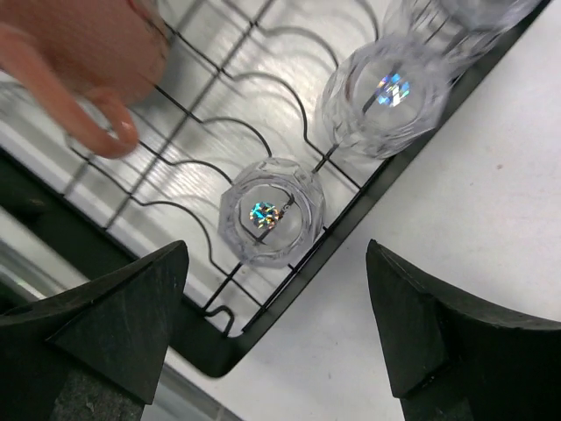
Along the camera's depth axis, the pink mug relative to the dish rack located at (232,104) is closer.
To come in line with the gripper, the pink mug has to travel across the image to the right.
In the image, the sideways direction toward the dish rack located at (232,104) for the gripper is left.
